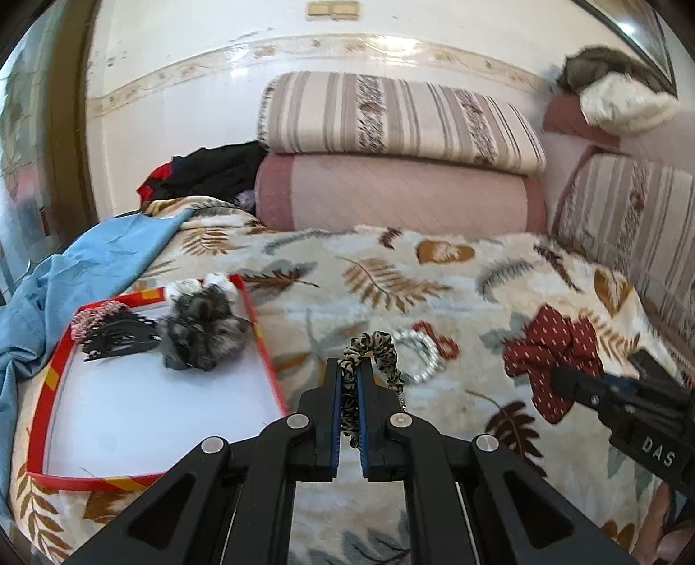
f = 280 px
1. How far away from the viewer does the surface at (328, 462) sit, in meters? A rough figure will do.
The surface at (328, 462) is at a depth of 0.07 meters.
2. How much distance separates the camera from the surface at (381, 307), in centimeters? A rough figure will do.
The depth of the surface at (381, 307) is 36 centimeters.
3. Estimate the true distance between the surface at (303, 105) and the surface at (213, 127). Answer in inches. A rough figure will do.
The surface at (303, 105) and the surface at (213, 127) sit about 18 inches from each other.
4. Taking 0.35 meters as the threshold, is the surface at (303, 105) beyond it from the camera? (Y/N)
Y
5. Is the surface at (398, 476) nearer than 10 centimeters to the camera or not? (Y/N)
Y
